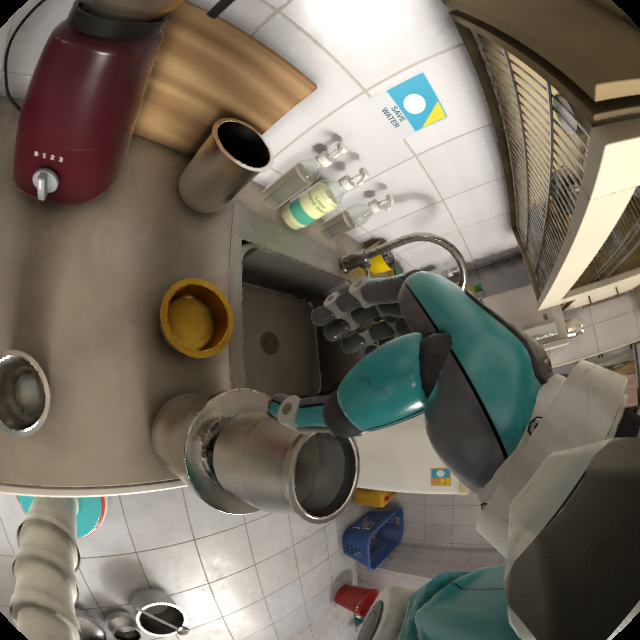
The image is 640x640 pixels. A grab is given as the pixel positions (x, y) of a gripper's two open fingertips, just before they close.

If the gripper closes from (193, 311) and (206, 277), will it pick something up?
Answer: Yes

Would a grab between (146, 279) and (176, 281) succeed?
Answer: No

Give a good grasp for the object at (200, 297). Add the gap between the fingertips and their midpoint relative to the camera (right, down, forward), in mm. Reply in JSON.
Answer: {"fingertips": [[167, 283], [179, 304]], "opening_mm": 34, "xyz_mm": [-196, -35, 311]}

